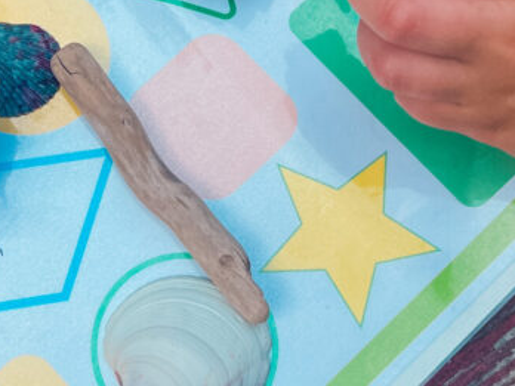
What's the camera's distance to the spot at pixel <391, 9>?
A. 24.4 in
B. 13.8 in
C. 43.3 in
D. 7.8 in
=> B
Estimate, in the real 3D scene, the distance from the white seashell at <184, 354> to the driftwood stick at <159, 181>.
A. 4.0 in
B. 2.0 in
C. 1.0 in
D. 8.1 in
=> B
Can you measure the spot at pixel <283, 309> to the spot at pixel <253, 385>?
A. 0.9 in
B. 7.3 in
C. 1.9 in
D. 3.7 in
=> A
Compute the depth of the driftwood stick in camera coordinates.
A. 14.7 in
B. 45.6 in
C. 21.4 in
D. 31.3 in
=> A
